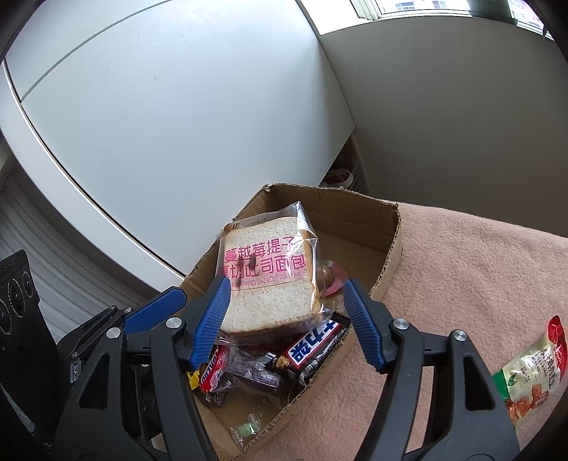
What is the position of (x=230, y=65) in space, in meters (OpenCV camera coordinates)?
(-0.094, -0.272, 0.296)

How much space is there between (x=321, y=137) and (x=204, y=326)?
52.1 cm

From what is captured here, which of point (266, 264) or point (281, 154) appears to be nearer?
point (266, 264)

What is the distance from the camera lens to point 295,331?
152mm

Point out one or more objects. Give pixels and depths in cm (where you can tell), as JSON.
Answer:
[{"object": "green candy", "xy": [245, 431]}, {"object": "blanket", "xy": [479, 265]}, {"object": "open cardboard box", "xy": [355, 198], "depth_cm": 19.0}]

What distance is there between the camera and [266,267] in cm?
18.1

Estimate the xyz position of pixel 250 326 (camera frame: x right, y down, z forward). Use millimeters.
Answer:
(-26, 77, 151)

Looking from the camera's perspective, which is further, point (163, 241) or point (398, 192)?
point (398, 192)

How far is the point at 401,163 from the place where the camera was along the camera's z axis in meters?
0.630

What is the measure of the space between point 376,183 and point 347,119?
29.1cm

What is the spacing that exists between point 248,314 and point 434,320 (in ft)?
0.514

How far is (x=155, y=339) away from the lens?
0.061 metres

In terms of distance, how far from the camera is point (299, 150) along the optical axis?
461mm

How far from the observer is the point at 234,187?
1.167 feet

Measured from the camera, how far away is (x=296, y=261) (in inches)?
6.98

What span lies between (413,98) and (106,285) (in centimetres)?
83.1

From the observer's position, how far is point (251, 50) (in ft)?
1.036

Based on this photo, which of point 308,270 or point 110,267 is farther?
point 110,267
